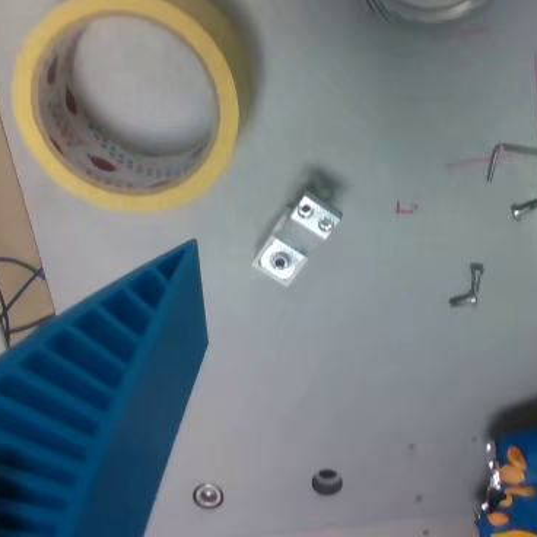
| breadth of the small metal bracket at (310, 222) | 2.2 cm. |
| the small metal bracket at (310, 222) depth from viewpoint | 43.0 cm. |
